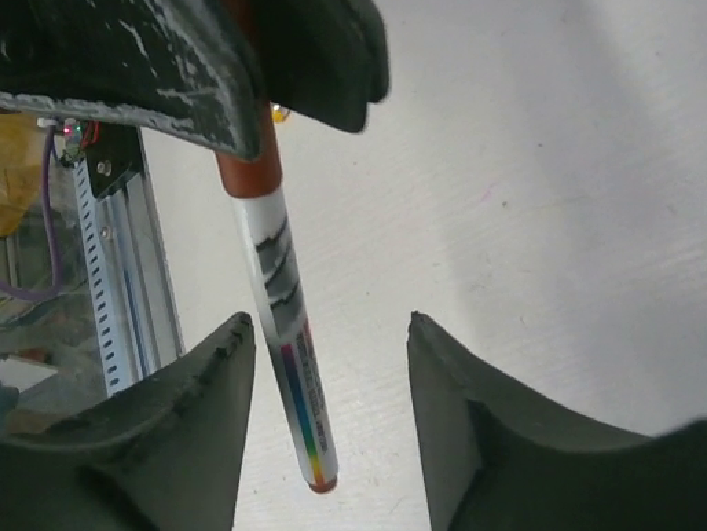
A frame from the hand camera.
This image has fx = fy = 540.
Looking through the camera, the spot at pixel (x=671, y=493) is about 4 cm away.
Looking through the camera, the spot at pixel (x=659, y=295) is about 20 cm away.
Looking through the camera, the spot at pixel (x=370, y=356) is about 29 cm away.
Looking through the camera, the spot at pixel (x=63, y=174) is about 52 cm away.
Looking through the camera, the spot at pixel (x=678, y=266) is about 20 cm away.
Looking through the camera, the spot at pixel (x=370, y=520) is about 28 cm away.
